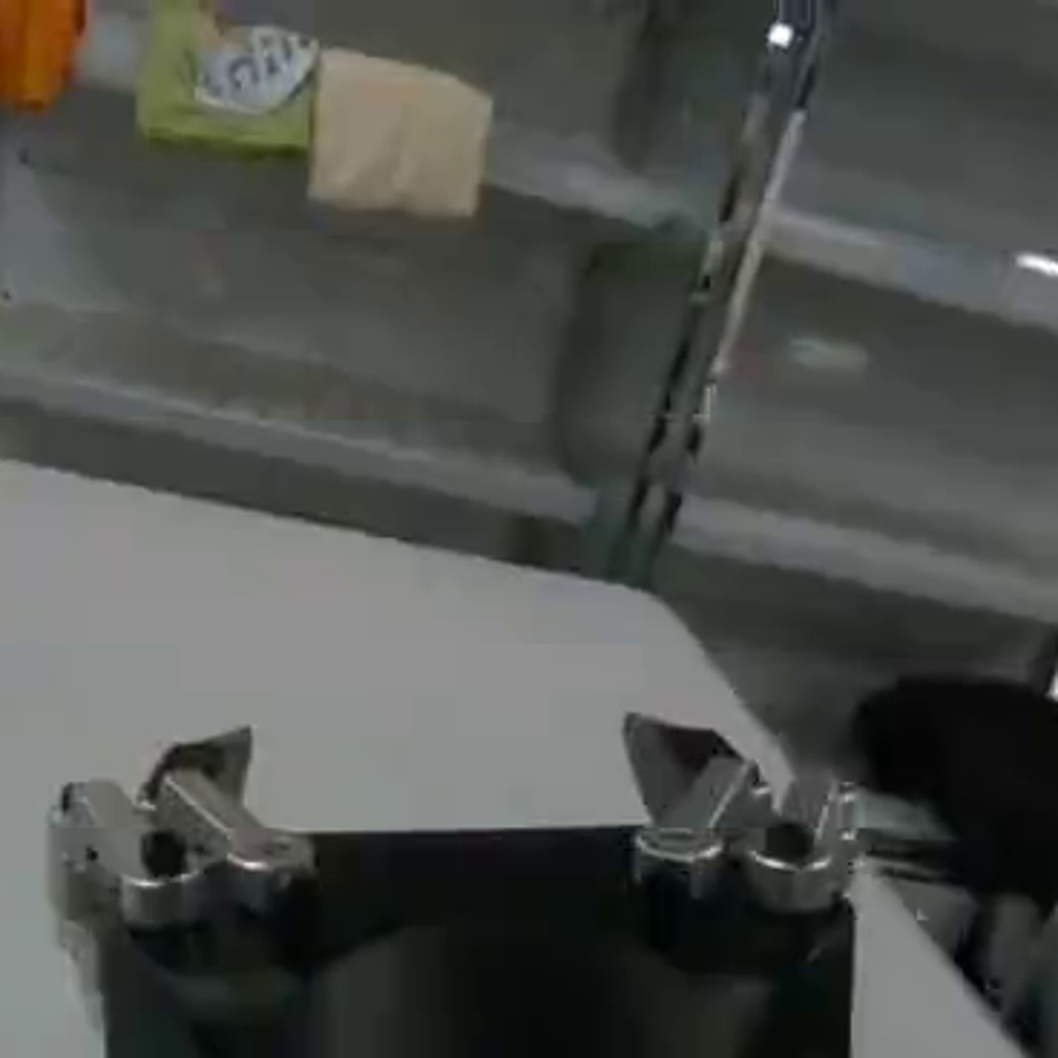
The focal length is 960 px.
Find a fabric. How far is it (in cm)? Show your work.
Position in the image: (401, 119)
Edge pixels: (318, 126), (483, 149)
Size in pixels = sqrt((483 - 318)^2 + (149 - 126)^2) = 167 px
Actual size ≈ 18.4 cm
Distance = focal length * actual size / size in pixels = 960 * 18.4 / 167 = 105.8 cm
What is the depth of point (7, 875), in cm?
27.2
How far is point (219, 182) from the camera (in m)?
1.403
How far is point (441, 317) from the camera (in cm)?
148.2
